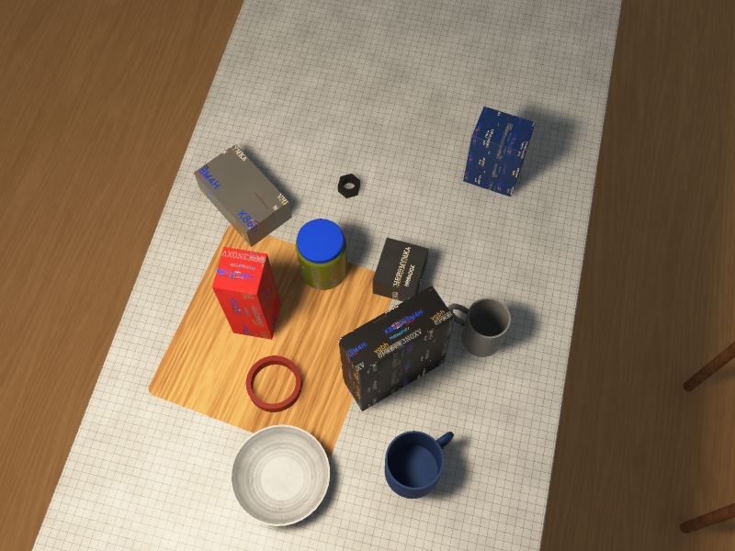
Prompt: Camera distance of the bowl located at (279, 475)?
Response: 1.35 metres

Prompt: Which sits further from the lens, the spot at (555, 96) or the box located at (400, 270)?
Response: the spot at (555, 96)

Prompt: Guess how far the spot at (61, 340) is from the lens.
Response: 2.34 metres

